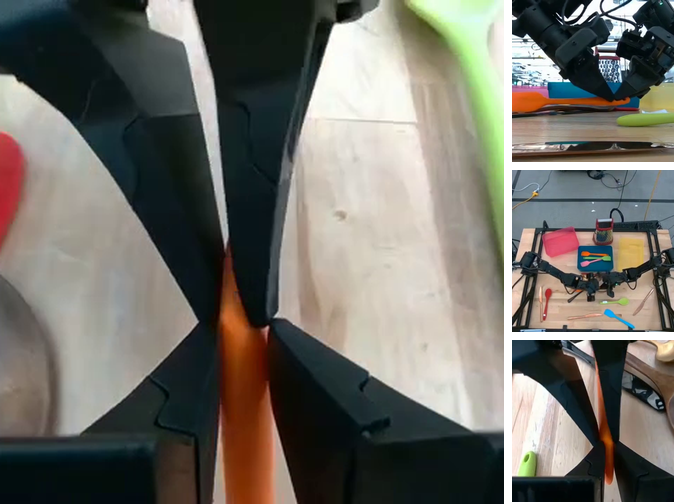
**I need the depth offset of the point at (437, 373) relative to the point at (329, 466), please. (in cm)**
5.8

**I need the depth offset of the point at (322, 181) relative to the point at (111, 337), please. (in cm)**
3.5

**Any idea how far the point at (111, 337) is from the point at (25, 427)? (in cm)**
2.9

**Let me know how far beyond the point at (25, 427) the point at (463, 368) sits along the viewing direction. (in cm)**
2.8

